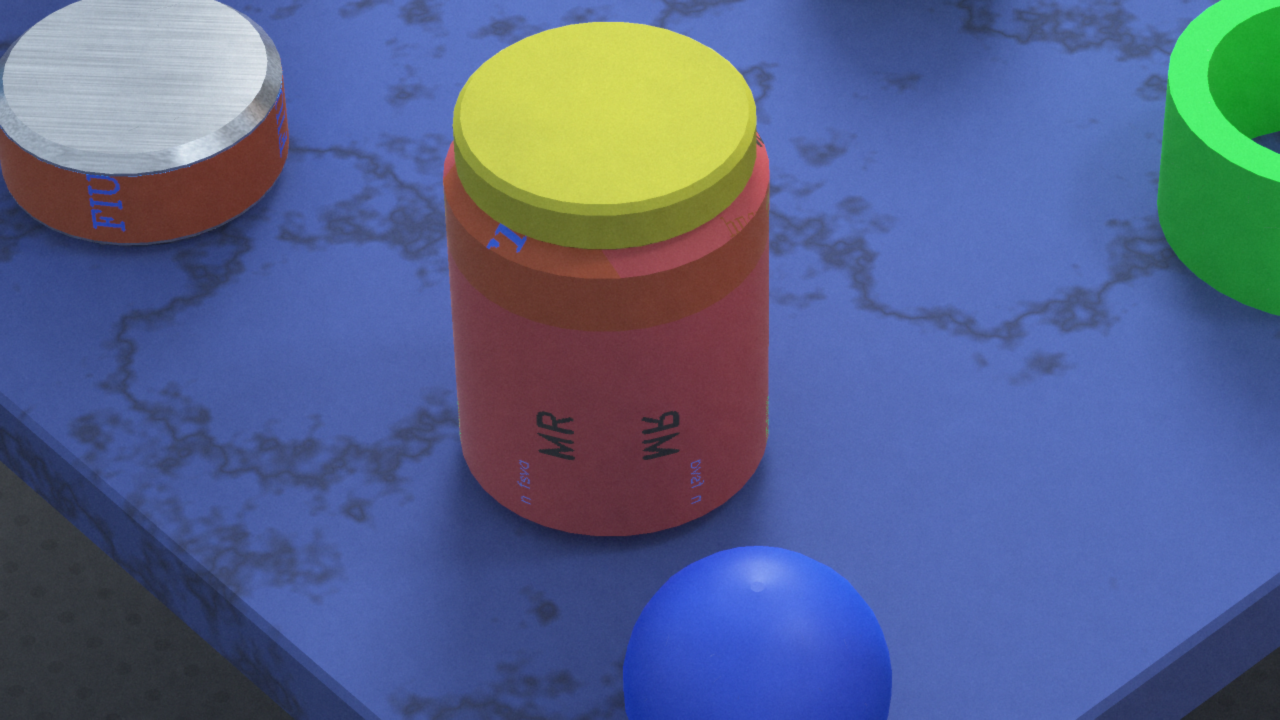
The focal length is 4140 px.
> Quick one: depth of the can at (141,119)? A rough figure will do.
1.19 m
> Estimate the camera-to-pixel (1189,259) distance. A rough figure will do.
1.18 m
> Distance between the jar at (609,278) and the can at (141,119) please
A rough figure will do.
0.21 m
